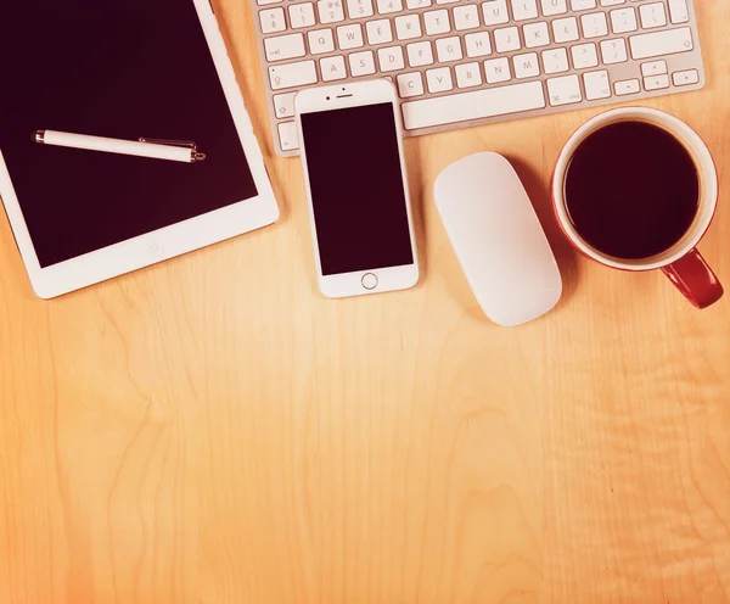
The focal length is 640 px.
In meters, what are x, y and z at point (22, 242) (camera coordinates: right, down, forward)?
(-0.30, -0.05, 0.55)

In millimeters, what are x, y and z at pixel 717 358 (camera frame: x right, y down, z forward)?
(301, 48, 545)

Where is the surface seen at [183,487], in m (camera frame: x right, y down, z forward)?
(-0.16, 0.17, 0.57)

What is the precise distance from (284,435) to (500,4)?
0.41m

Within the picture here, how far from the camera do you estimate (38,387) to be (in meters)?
0.58

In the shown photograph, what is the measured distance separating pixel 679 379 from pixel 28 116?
606 mm

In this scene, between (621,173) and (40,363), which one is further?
(40,363)

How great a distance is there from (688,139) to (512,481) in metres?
0.31

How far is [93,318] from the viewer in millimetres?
573

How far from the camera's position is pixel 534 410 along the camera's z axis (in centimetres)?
56

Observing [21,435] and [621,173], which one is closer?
[621,173]

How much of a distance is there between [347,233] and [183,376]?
0.64 feet

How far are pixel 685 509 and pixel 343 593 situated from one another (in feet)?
1.00

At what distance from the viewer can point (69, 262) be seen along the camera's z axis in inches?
21.9

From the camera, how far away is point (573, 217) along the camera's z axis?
0.49m

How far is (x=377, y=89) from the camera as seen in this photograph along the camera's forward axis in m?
0.53

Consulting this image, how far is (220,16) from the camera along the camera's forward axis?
56cm

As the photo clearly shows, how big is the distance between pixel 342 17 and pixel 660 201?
30 centimetres

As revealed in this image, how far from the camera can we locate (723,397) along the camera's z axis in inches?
21.5

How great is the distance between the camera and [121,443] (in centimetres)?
57
